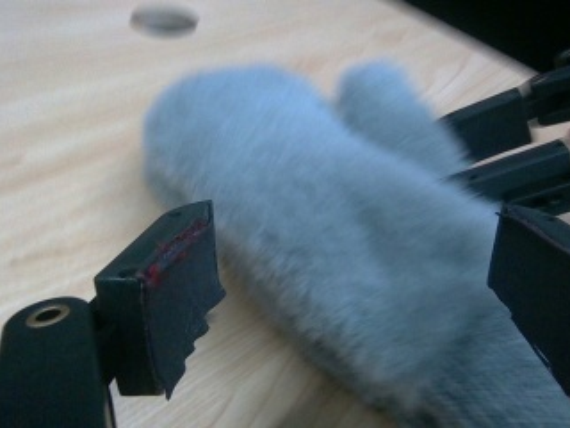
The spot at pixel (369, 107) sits 15.4 cm from the camera.
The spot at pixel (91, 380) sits 5.1 cm from the camera.
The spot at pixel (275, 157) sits 14.6 cm from the camera.
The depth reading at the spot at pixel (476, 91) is 30.3 cm.
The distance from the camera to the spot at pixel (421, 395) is 12.0 cm.
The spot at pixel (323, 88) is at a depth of 27.6 cm.
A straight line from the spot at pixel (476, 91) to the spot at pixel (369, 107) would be 20.2 cm long.
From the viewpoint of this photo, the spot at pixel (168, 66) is 26.9 cm away.
